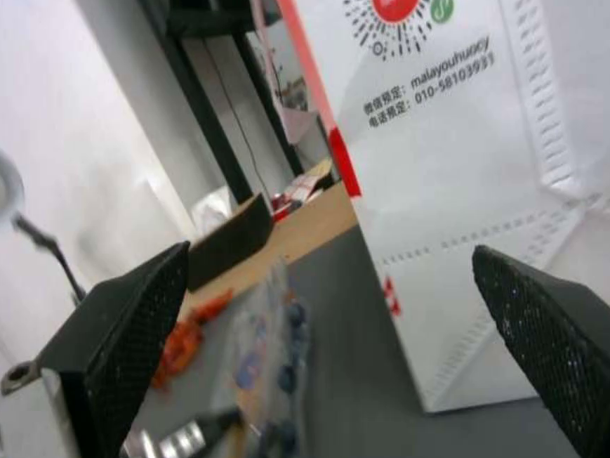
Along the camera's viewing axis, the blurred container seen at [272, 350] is 34.2 centimetres out.
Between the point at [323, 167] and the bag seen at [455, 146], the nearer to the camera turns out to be the bag seen at [455, 146].
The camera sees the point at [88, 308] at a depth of 7.9 centimetres.
